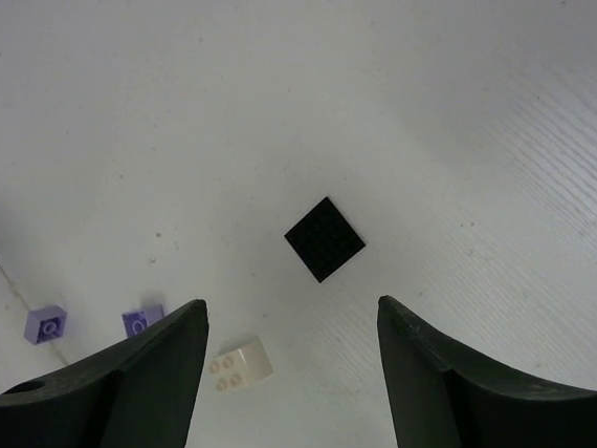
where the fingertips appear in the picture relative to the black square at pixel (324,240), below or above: Below.
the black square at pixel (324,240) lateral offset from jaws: Right by 0.019 m.
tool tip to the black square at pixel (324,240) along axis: 0.132 m.
